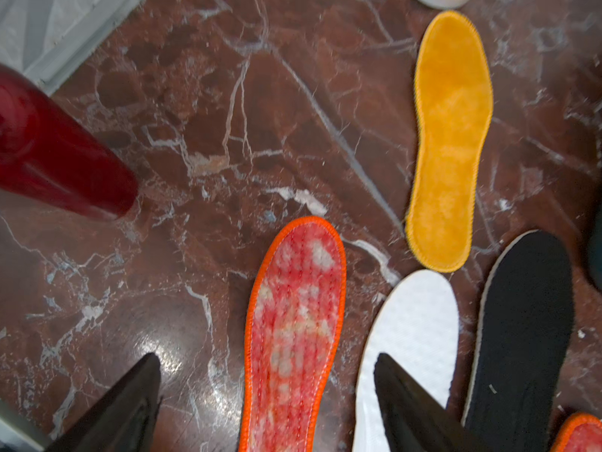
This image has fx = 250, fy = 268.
**Question:** If you cut the photo in half but wanted to keep the black insole at column 528, row 303, which half would you keep, left or right?
**Answer:** right

**Question:** If the black insole at column 528, row 303 slides right in the image, does the sideways gap between it and the mottled red-orange insole at column 294, row 317 get smaller?
**Answer:** no

